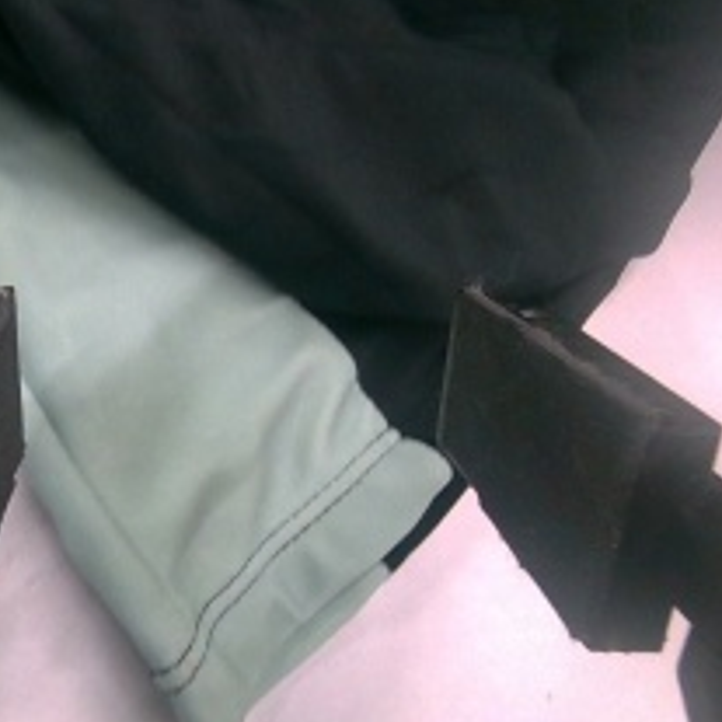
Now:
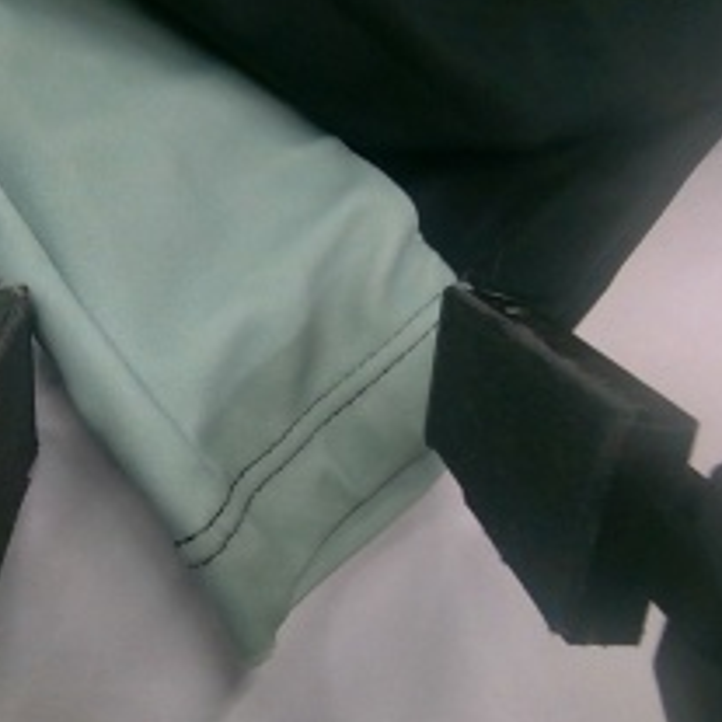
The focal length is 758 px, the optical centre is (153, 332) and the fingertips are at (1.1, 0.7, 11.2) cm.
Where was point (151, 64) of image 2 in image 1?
[138, 235]
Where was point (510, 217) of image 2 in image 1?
[428, 373]
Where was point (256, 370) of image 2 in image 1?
[218, 515]
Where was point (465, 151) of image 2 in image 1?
[392, 316]
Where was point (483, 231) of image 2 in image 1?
[411, 381]
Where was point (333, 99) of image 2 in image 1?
[290, 271]
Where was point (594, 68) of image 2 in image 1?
[502, 247]
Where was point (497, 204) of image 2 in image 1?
[421, 359]
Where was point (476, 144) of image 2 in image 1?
[401, 313]
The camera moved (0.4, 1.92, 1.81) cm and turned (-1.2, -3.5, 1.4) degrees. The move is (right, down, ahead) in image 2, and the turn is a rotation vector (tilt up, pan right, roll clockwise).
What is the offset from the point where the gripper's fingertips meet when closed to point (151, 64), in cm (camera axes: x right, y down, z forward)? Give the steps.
In image 1: (138, 235)
Lens distortion: small
With the camera's turn undone = (138, 235) rotated by (1.2, 3.5, -1.4) degrees = (182, 219)
Parallax in y = 219 - 64 = 155 px
Pixels from centre = 219 - 332 = -113 px
Depth = (focal length * move down - pixels from centre * move ahead) / parallax = (758 * 1.92 - (-113) * 1.81) / 155 = (1455.36 - (-204.53)) / 155 = 1659.89 / 155 = 10.7 cm
Right of the camera = (x - centre x) * depth / focal length = (151 - 153) * 10.7 / 758 = 0.0 cm
Down from the camera = (y - centre y) * depth / focal length = (64 - 332) * 10.7 / 758 = -3.8 cm
Offset = (right, down, depth) - fingertips = (0.0, -3.8, 10.7) - (1.1, 0.7, 11.2) = (-1.1, -4.5, -0.5) cm
Would the fingertips close on that exact spot? no
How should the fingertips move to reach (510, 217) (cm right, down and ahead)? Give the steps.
In image 1: (428, 373)
Lens distortion: small
With the camera's turn undone = (428, 373) rotated by (1.2, 3.5, -1.4) degrees = (482, 350)
Parallax in y = 350 - 217 = 133 px
Pixels from centre = 350 - 332 = 18 px
Depth = (focal length * move down - pixels from centre * move ahead) / parallax = (758 * 1.92 - 18 * 1.81) / 133 = (1455.36 - 32.58) / 133 = 1422.78 / 133 = 10.7 cm
Right of the camera = (x - centre x) * depth / focal length = (510 - 153) * 10.7 / 758 = 5.0 cm
Down from the camera = (y - centre y) * depth / focal length = (217 - 332) * 10.7 / 758 = -1.6 cm
Offset = (right, down, depth) - fingertips = (5.0, -1.6, 10.7) - (1.1, 0.7, 11.2) = (3.9, -2.3, -0.5) cm
Would the fingertips close on that exact spot? no
